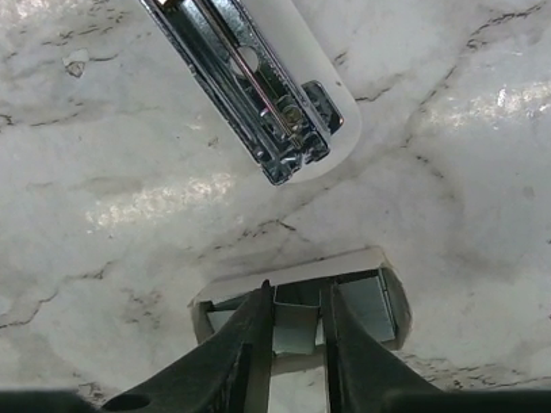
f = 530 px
I want to know how far the point at (321,15) is from the camera.
13.0 centimetres
Give the 3D distance separating the point at (267,183) and the point at (122,199).
4.1 centimetres
What distance separates the point at (81,335) from the camera?
17.4 centimetres
At what distance from the camera does the point at (267,183) appear?
14.8 centimetres
